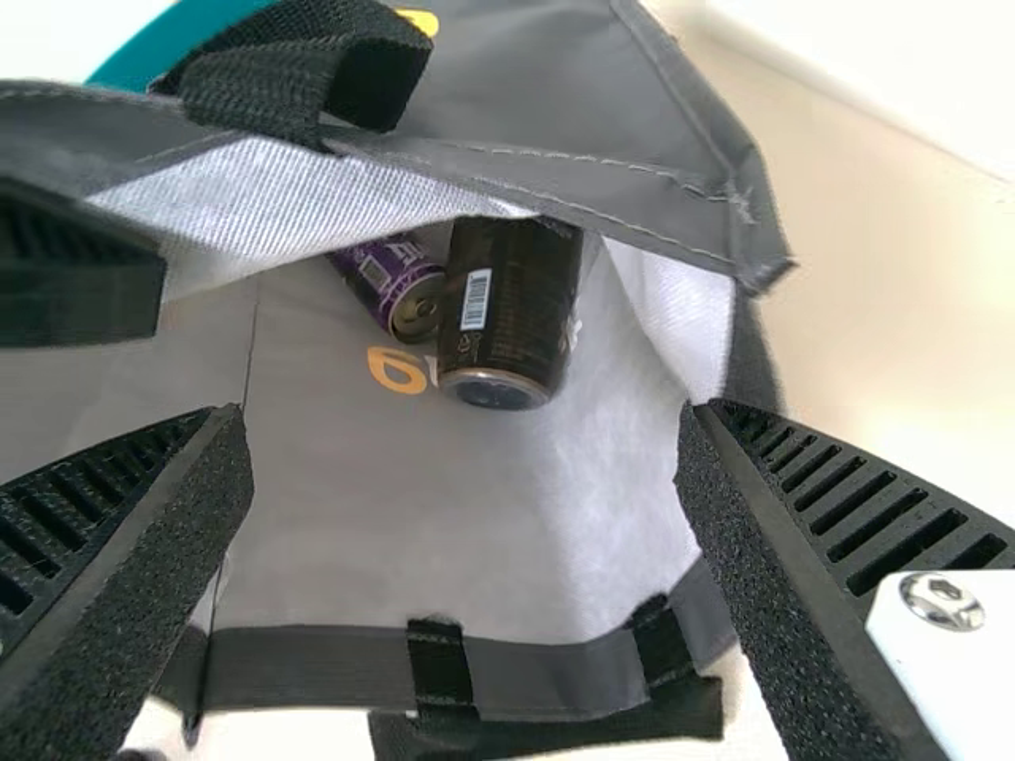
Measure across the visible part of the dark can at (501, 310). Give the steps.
Actual size ≈ 7.0 cm
Endpoints: (441, 303), (570, 320)
Apparent size = √((570 − 441)² + (320 − 303)²) = 130 px
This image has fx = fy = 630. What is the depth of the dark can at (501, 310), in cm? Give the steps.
Depth = focal length × actual size ÷ apparent size = 630 × 7.0 ÷ 130 = 33.9 cm
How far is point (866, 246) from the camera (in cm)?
33.7
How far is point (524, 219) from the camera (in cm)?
34.0
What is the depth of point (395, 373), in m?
0.35
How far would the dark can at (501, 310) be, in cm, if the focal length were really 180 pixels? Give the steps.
Depth = focal length × actual size ÷ apparent size = 180 × 7.0 ÷ 130 = 9.7 cm
